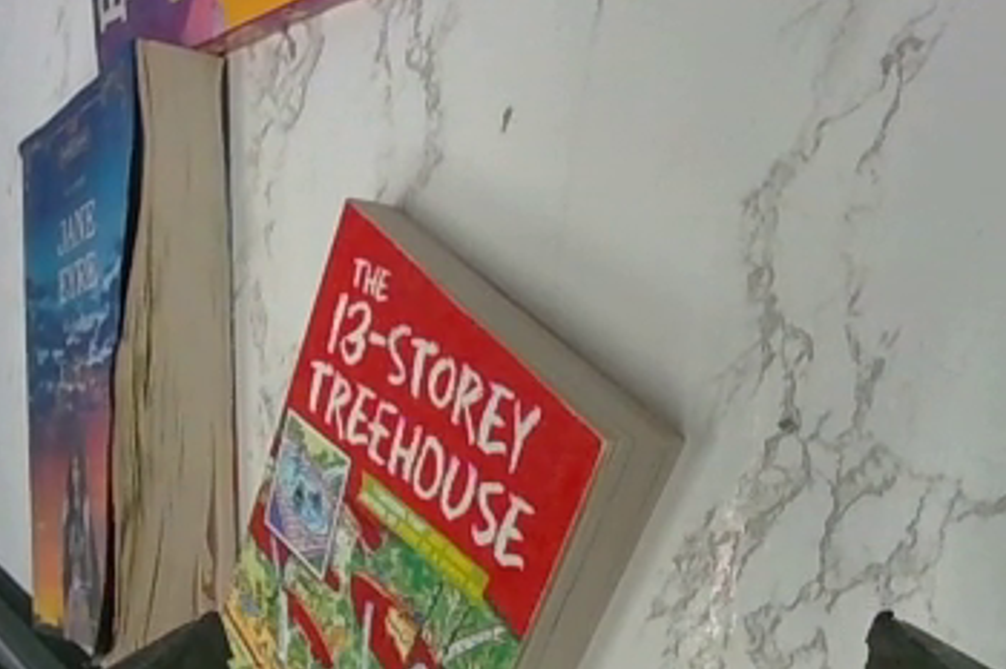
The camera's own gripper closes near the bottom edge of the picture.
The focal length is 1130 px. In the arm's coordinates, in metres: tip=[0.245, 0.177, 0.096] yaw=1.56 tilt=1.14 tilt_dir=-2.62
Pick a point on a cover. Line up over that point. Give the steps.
Cover: pixel (81, 159)
Spot straight below the gripper: (888, 616)
Error right in the image: about -0.314 m
Error up in the image: about 0.157 m
Image right, in the arm's axes = (cos(yaw), sin(yaw)) = (cos(1.56), sin(1.56)) = (0.011, 1.000)
Image up, in the arm's axes = (-sin(yaw), cos(yaw)) = (-1.000, 0.011)
Move = error right * image right + error up * image up = -0.314 * (0.011, 1.000) + 0.157 * (-1.000, 0.011) = (-0.160, -0.312) m
New position = tip + move = (0.245, 0.177) + (-0.160, -0.312) = (0.085, -0.135) m
Distance to move = sqrt((-0.160)^2 + (-0.312)^2) = 0.351 m
Lined up before the move (within 0.02 m)? 0.351 >= 0.02, so no
